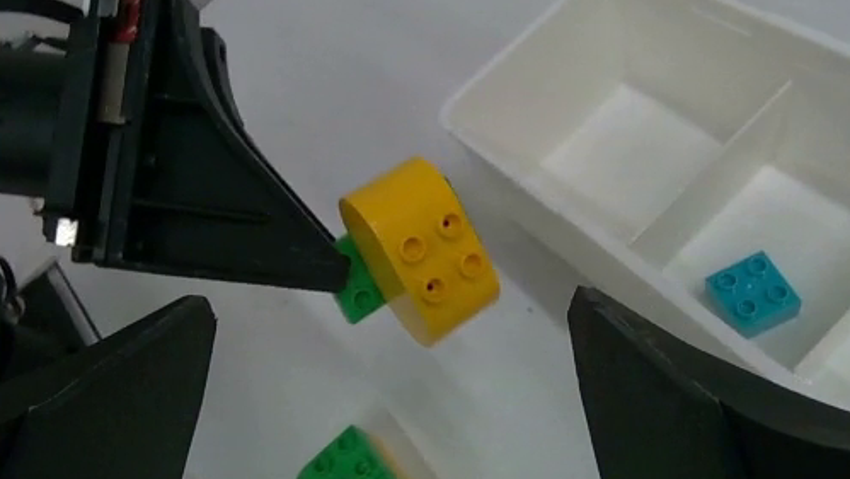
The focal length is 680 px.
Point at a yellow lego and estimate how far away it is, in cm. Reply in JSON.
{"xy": [407, 224], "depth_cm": 22.4}
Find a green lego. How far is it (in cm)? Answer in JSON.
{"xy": [348, 466], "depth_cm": 33.8}
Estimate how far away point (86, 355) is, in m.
0.106
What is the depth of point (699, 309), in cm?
26.0
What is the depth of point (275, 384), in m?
0.419
